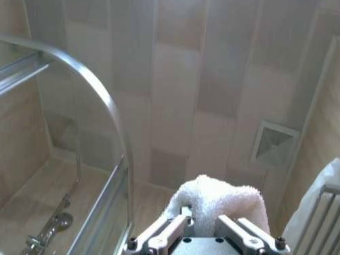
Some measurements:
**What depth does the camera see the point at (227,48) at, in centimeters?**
133.4 centimeters

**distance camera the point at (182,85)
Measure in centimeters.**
148.5 centimeters

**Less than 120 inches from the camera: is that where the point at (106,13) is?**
Yes

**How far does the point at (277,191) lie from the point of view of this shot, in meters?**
1.597 meters

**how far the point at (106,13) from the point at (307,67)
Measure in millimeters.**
1255 millimeters

